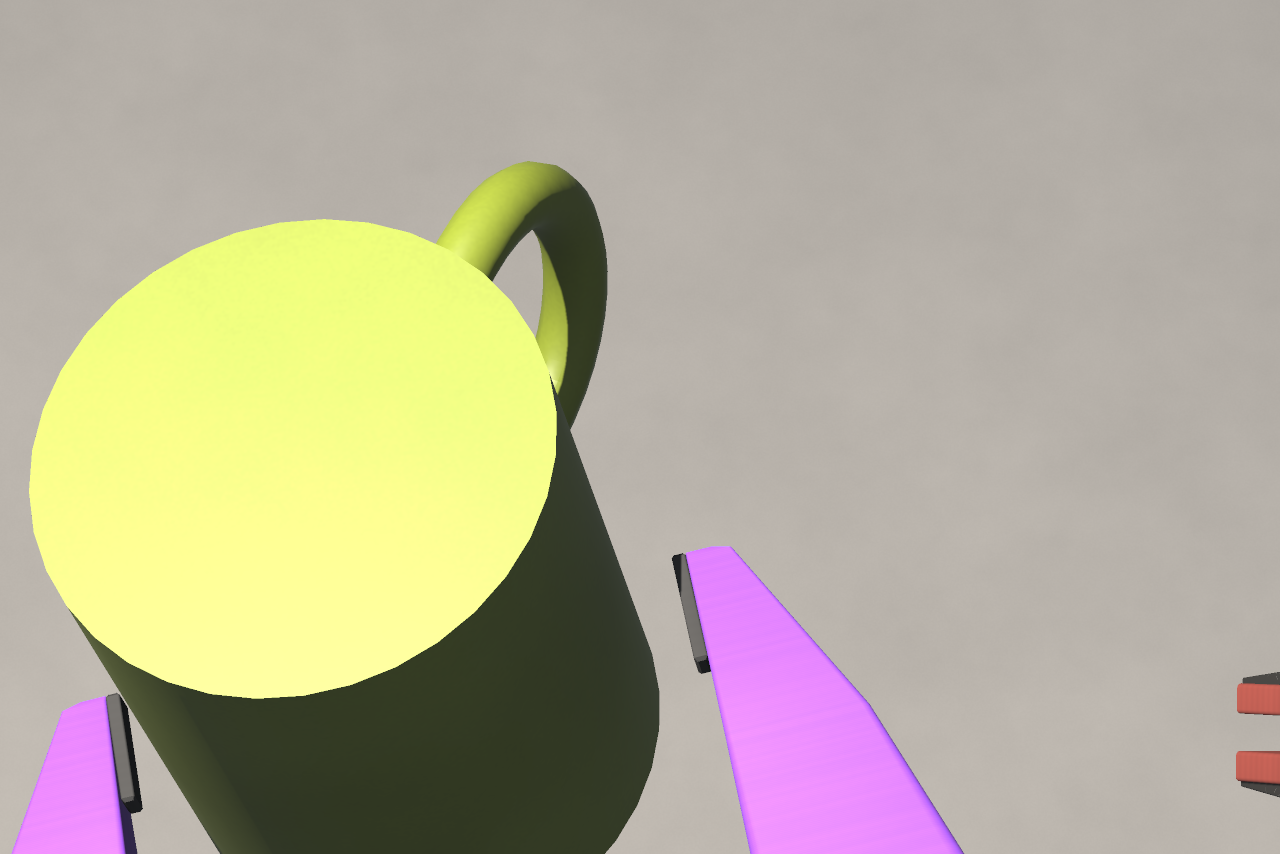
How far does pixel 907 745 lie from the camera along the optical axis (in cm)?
183.7

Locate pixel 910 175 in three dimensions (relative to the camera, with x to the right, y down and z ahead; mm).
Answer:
(117, -109, 1959)

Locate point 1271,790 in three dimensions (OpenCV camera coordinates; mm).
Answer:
(127, 73, 908)

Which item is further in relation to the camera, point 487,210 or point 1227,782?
point 1227,782

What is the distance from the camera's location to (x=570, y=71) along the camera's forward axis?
1.984 meters

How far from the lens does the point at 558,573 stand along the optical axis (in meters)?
0.622

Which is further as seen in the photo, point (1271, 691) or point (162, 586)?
point (1271, 691)

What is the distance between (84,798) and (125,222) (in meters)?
1.321

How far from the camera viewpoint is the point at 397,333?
2.050ft

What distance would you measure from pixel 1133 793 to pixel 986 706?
0.069m

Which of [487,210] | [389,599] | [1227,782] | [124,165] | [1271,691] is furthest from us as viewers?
[124,165]

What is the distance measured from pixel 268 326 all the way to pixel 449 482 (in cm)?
3.7

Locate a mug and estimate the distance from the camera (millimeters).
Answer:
(359,535), 611 millimeters

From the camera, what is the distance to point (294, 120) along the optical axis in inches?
77.71

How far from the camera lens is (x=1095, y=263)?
193.9 centimetres

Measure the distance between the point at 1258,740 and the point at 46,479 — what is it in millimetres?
1265

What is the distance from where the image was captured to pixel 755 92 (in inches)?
77.91

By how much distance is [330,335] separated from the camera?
2.055 feet
